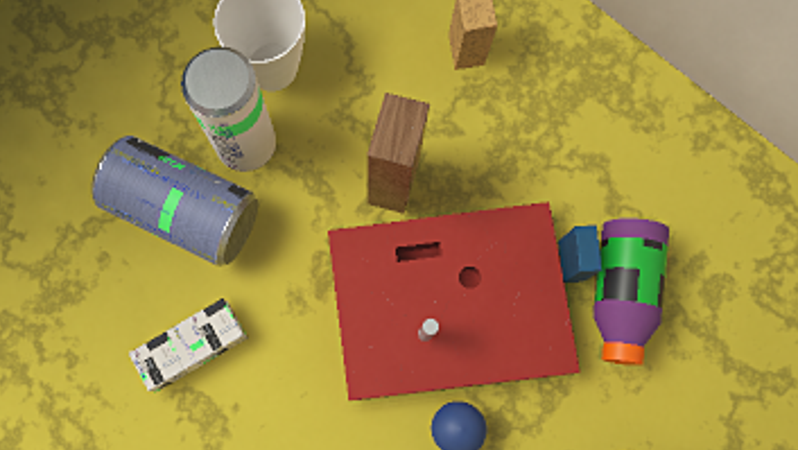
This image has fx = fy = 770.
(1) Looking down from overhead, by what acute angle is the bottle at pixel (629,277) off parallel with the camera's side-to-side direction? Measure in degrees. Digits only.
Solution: 82
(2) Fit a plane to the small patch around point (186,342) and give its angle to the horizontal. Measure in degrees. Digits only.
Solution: 0
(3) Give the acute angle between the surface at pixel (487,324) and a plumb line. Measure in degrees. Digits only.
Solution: 90
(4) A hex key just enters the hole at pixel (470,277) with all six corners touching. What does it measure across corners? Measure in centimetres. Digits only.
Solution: 2
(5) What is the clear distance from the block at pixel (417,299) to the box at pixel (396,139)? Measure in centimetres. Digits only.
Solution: 1
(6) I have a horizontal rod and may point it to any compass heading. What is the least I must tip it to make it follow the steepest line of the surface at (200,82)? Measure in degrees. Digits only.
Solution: 1
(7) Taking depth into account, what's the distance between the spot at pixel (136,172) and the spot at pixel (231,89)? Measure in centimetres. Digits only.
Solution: 12
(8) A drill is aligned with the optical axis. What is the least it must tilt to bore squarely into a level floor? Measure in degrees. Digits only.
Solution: 14
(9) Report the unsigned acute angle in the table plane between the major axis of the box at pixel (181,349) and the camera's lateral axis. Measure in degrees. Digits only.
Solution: 32
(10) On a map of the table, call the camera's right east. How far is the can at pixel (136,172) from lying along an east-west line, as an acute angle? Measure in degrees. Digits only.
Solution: 25
